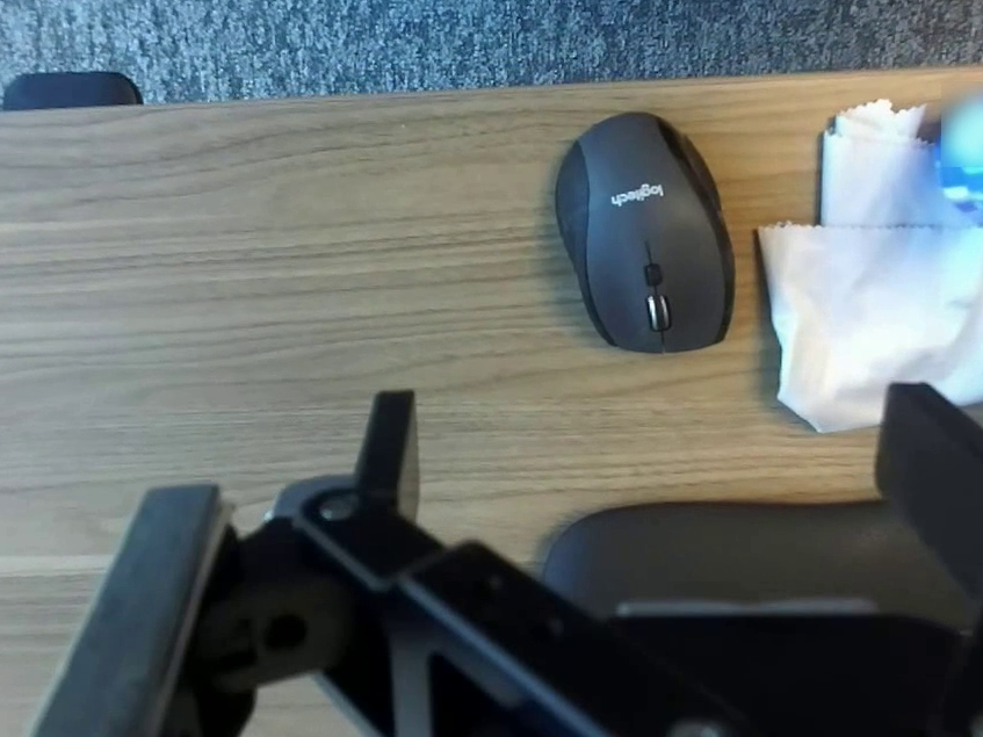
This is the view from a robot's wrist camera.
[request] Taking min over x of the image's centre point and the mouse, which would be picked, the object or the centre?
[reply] The centre
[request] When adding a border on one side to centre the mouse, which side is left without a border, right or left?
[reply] Left
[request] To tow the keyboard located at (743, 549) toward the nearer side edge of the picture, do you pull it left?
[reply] No
